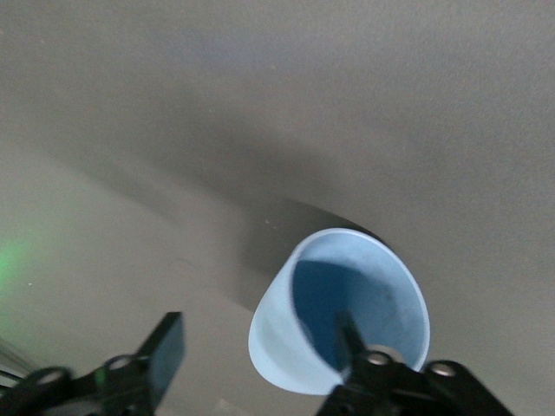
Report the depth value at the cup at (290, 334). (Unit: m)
0.138 meters
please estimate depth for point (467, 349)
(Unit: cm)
22.2 centimeters
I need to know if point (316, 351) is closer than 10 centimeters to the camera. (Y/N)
N
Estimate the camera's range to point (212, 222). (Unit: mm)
214 millimeters
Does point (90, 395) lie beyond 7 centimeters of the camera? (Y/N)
Y
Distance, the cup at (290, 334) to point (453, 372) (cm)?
6.1 centimeters
